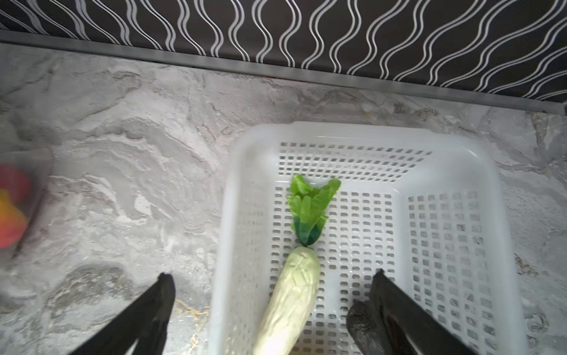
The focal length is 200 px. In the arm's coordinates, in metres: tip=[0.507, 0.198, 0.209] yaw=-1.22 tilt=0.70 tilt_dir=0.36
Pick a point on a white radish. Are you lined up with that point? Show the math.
White radish: at (294, 295)
Where the gripper would land if lowered vertically: (273, 244)
Error right in the image ≈ 0.023 m
Error up in the image ≈ -0.047 m
Image right, in the arm's axes = (cos(yaw), sin(yaw)) = (cos(-1.22), sin(-1.22)) = (0.344, -0.939)
Image up, in the arm's axes = (-sin(yaw), cos(yaw)) = (0.939, 0.344)
Move = error right × image right + error up × image up = 0.023 × (0.344, -0.939) + (-0.047) × (0.939, 0.344) = (-0.036, -0.038) m
Target = tip + move = (0.507, 0.198) + (-0.036, -0.038) = (0.471, 0.160) m
Length of the move = √((-0.036)² + (-0.038)²) = 0.052 m
Lined up (within 0.02 m)? 0.052 ≥ 0.02, so no
